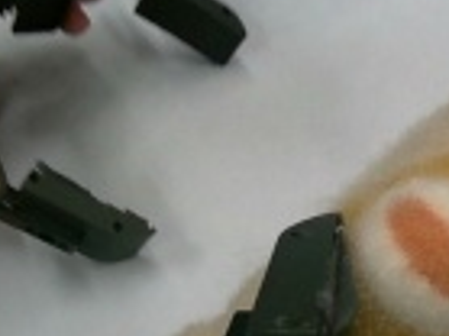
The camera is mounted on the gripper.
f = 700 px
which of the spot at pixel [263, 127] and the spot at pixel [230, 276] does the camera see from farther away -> spot at pixel [263, 127]
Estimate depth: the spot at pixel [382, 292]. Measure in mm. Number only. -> 88
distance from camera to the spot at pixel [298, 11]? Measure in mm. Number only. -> 304
